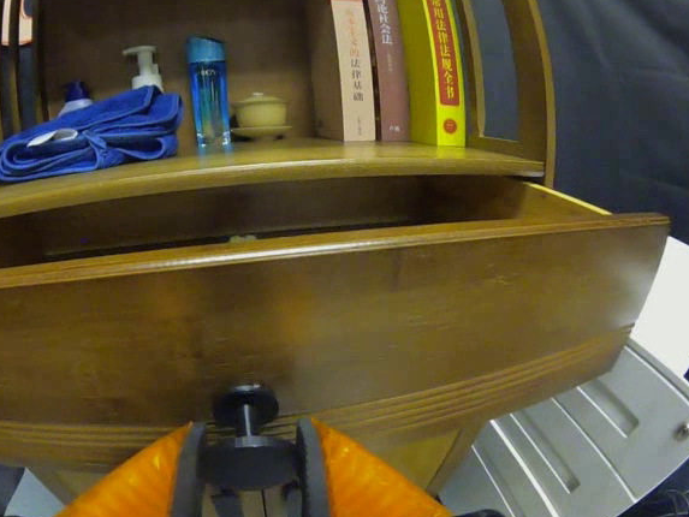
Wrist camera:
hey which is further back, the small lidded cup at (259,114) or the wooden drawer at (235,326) The small lidded cup.
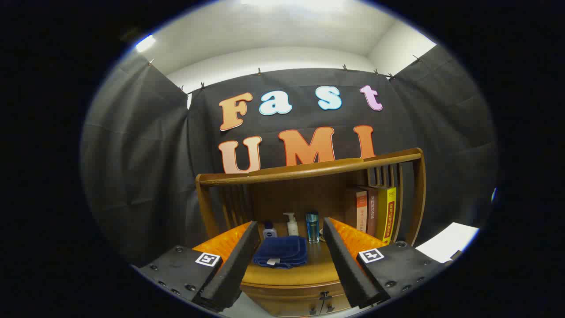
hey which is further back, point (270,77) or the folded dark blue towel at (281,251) Point (270,77).
